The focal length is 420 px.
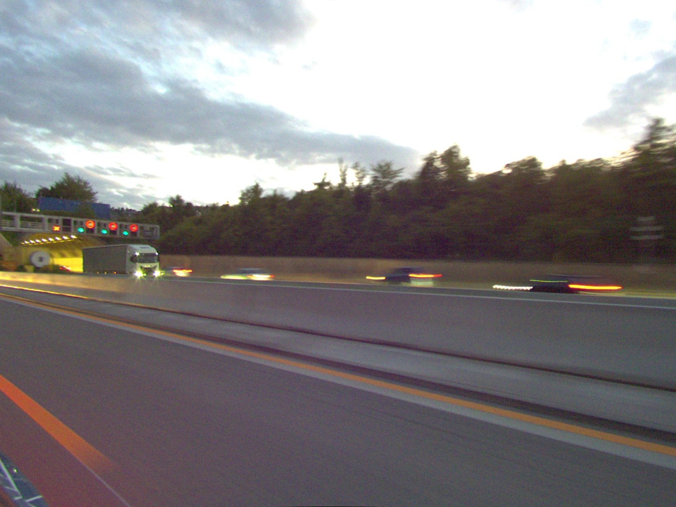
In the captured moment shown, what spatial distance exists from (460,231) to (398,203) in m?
12.8

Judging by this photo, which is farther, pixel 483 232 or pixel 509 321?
pixel 483 232

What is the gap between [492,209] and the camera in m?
43.4

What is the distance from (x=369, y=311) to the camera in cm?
705

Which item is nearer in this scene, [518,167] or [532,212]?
[532,212]

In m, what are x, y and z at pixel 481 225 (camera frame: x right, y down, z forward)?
(13.21, -2.52, 38.94)

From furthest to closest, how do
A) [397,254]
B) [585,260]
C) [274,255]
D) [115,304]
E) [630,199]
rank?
[274,255], [397,254], [630,199], [585,260], [115,304]

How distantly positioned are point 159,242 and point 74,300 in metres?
62.9

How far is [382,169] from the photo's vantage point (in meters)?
60.4

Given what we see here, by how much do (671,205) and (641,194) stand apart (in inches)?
113

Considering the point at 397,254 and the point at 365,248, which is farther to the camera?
the point at 365,248

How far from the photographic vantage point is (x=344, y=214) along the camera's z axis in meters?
50.1

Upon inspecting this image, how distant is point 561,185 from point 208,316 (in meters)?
35.1

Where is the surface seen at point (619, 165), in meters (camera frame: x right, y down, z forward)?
(26.70, -8.12, 40.19)

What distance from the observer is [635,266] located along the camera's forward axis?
27.2 metres

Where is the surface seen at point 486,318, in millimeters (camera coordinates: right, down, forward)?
(2025, 859, 5788)

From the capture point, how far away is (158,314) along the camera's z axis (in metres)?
10.9

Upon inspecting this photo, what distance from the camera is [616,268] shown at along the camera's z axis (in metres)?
28.0

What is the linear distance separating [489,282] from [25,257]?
4329 cm

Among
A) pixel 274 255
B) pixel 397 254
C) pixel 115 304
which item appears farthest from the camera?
pixel 274 255

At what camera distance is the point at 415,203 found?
174ft

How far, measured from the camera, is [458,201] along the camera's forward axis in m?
44.2

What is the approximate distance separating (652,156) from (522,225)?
11384mm
